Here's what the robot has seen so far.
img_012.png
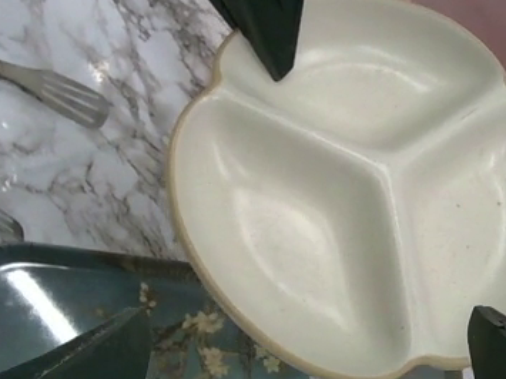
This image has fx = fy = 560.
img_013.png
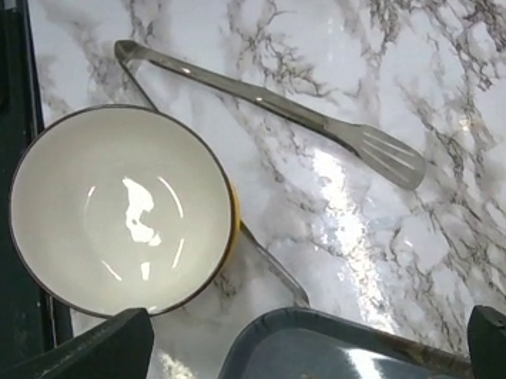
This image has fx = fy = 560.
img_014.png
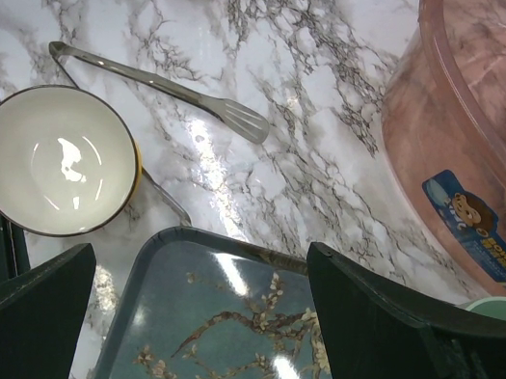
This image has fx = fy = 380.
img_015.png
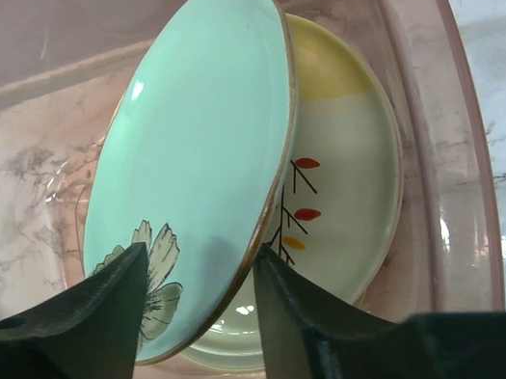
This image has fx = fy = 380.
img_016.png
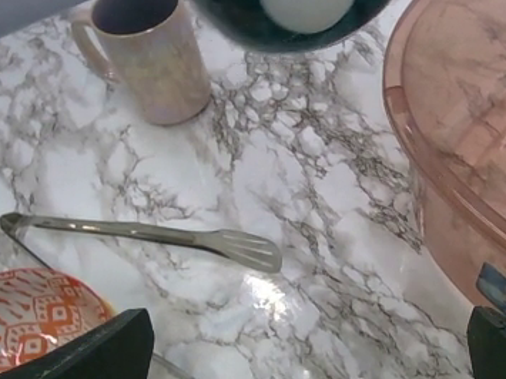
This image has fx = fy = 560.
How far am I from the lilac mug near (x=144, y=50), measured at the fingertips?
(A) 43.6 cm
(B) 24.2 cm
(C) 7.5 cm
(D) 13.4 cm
A
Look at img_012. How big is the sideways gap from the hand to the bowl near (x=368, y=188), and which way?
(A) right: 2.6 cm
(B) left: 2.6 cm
A
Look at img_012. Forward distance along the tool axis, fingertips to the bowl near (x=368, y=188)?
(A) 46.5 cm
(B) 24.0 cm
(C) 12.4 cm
C
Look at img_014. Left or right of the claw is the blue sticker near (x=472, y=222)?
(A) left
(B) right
B
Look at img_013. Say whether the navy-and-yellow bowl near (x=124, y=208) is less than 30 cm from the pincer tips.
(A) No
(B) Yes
B
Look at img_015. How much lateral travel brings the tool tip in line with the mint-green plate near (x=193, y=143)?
left: 0.4 cm
